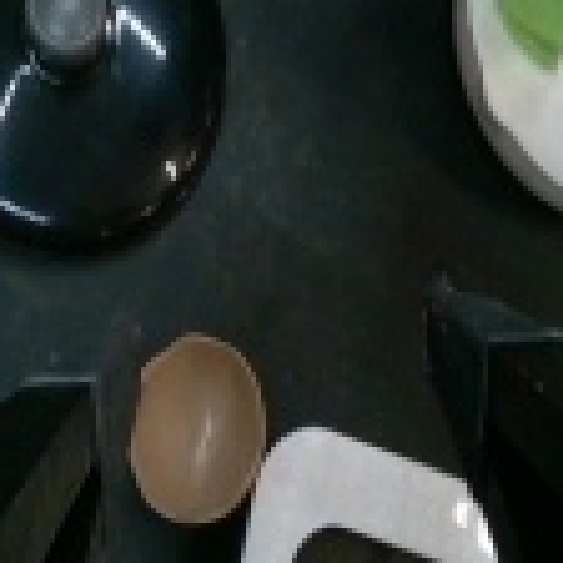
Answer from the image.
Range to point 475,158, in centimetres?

It's about 31.6 centimetres away.

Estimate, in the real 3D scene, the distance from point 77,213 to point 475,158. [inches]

Somewhere around 6.1 inches.

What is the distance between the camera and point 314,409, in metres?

Depth: 0.288 metres.

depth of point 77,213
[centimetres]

Estimated at 27.0 centimetres.

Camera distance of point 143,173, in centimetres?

I'd say 27.7 centimetres.

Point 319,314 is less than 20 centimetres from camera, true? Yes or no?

No.

